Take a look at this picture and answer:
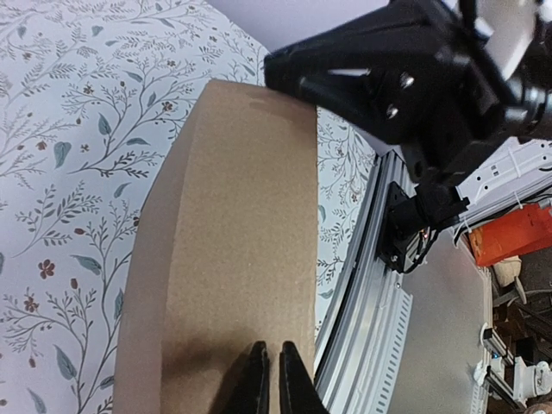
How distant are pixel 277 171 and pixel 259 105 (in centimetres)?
3.8

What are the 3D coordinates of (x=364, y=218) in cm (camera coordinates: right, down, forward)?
(15.1, 2.6, 47.4)

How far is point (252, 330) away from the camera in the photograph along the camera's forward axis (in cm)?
9.8

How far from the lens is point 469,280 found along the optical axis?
64.0 cm

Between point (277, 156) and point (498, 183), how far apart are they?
15.39 inches

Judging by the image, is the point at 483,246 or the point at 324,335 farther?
the point at 483,246

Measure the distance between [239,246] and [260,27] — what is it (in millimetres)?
618

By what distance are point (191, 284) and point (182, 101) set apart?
33.2cm

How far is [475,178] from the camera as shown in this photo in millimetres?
369

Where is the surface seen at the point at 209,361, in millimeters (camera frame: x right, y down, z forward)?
(-21, 53, 86)

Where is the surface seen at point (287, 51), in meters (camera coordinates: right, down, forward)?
(0.006, -0.066, 0.117)

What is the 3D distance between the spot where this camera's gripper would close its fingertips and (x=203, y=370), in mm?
25

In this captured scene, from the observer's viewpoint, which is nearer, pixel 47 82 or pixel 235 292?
pixel 235 292

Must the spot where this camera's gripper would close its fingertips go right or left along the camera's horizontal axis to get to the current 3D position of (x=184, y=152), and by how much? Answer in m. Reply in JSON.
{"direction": "left", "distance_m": 0.041}

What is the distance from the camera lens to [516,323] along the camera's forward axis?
2.084 m

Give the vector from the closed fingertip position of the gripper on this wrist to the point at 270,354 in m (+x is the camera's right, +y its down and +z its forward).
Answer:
(-0.001, 0.002, 0.005)

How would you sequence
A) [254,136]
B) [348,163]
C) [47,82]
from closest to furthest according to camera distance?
1. [254,136]
2. [47,82]
3. [348,163]

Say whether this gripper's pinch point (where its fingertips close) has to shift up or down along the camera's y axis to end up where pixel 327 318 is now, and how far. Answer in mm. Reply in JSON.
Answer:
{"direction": "down", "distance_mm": 93}

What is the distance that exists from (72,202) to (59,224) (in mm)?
26

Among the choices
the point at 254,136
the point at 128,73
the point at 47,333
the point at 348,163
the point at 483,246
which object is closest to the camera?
the point at 254,136

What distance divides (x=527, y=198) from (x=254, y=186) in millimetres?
743

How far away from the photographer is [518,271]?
1.582 m

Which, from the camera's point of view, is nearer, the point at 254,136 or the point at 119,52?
the point at 254,136

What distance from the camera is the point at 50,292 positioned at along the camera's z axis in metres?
0.196

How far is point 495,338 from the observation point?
0.577 m

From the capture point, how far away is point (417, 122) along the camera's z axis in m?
0.129

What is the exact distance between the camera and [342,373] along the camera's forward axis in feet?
1.051
